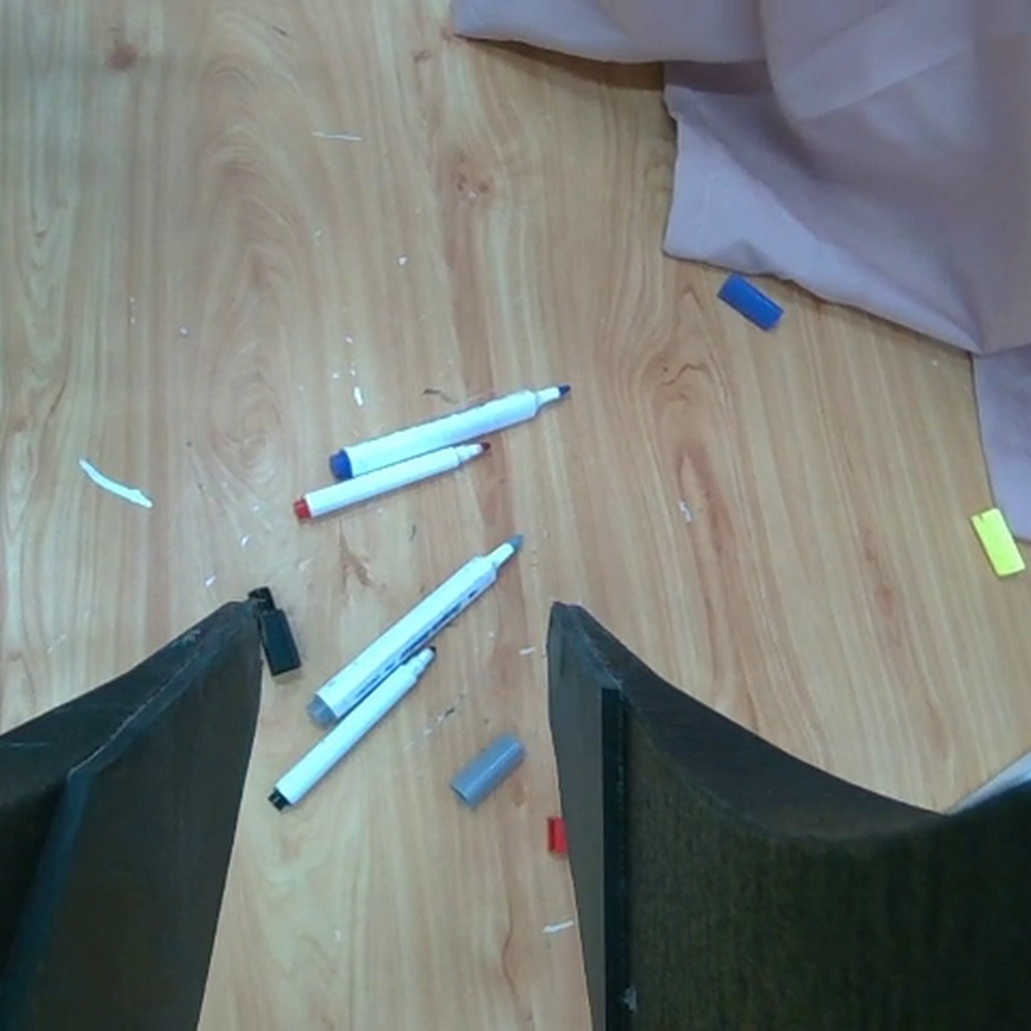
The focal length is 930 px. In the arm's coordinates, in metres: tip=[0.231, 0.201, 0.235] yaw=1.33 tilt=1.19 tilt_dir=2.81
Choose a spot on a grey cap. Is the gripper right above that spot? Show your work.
Grey cap: at (495, 763)
Spot straight below the gripper: (294, 734)
Offset right in the picture ~ 0.076 m
Offset up in the picture ~ -0.011 m
Picture right, in the arm's axes = (cos(yaw), sin(yaw)) = (cos(1.33), sin(1.33)) = (0.238, 0.971)
Picture up, in the arm's axes = (-sin(yaw), cos(yaw)) = (-0.971, 0.238)
Move = offset right * picture right + offset up * picture up = 0.076 * (0.238, 0.971) + (-0.011) * (-0.971, 0.238) = (0.029, 0.071) m
Goal = tip + move = (0.231, 0.201) + (0.029, 0.071) = (0.260, 0.272) m
Length of the move = sqrt(0.029**2 + 0.071**2) = 0.077 m
Lined up (within 0.02 m)? 0.077 >= 0.02, so no
